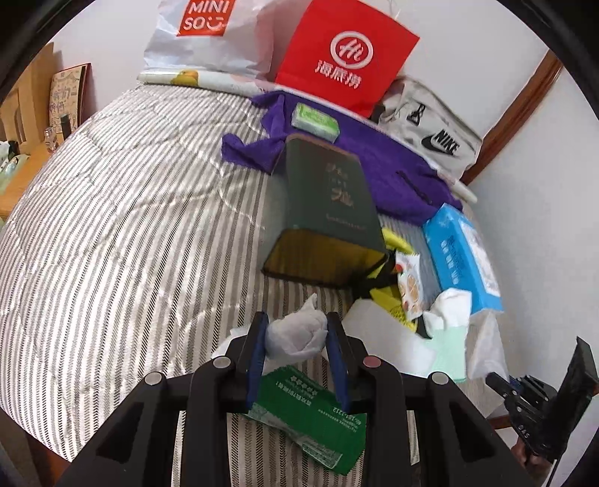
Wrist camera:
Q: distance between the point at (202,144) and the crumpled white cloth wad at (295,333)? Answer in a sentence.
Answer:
In the real scene, the point at (202,144) and the crumpled white cloth wad at (295,333) are separated by 23.5 centimetres, point to point.
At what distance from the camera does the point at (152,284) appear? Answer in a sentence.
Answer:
Seen from the camera, the point at (152,284) lies at a depth of 13.8 centimetres.
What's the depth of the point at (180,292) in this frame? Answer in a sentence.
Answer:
The point at (180,292) has a depth from the camera of 14.4 centimetres.
